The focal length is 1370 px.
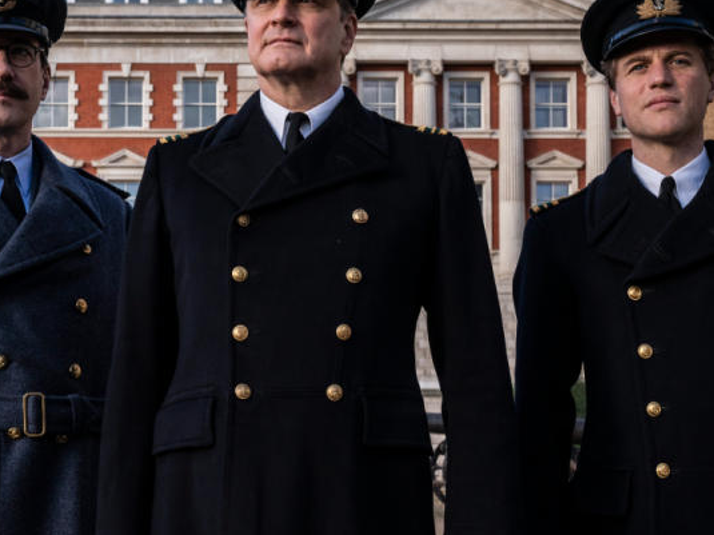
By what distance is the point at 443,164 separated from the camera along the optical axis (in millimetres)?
3605

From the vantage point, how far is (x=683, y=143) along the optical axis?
13.7 ft

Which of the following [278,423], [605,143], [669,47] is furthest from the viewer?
[605,143]

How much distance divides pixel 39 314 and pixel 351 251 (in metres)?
1.14

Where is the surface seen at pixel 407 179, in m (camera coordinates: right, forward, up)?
(0.13, 3.57, 0.23)

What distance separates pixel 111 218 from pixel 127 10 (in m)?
41.7

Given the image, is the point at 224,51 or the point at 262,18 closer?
the point at 262,18

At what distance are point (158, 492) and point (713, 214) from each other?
183 cm

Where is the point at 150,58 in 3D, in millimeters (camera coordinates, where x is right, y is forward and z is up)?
(-6686, 44119, 6772)

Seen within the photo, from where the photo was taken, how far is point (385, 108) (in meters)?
44.3

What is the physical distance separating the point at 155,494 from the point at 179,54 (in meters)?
41.7

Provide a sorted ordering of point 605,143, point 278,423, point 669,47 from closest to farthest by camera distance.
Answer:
point 278,423, point 669,47, point 605,143

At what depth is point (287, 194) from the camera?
11.3 feet

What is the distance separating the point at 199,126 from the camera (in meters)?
42.7

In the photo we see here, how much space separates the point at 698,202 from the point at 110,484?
191cm

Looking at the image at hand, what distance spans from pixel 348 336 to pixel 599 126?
4184 cm

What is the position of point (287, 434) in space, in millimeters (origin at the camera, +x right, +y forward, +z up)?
(-167, 3291, -401)

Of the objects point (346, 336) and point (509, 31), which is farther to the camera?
point (509, 31)

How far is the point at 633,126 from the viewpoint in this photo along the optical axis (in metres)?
4.17

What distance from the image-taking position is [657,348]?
13.0ft

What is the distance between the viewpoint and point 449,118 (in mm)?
44659

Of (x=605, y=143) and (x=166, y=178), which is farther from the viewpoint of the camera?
(x=605, y=143)

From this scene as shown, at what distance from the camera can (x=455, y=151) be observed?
11.9 feet
